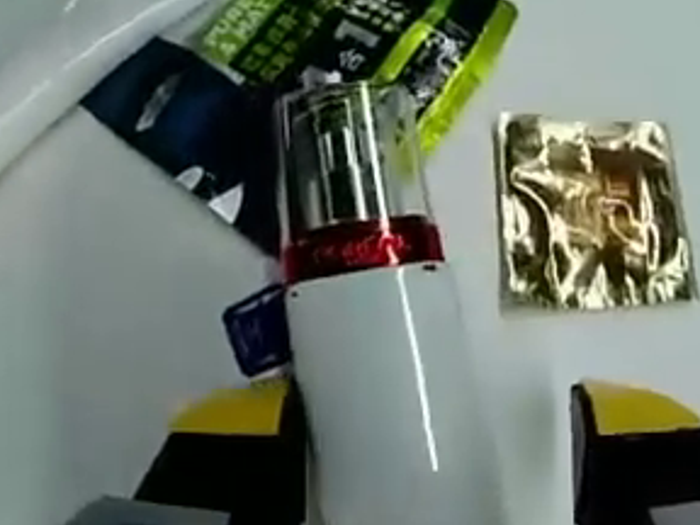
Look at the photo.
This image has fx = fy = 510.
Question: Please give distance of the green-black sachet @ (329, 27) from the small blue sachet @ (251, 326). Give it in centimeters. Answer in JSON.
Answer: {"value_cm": 10.6}

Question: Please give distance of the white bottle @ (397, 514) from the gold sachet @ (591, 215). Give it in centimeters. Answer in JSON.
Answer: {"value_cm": 10.7}

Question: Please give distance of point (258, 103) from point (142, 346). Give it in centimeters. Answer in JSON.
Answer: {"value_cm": 8.9}

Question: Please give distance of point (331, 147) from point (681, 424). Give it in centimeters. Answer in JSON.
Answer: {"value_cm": 9.8}

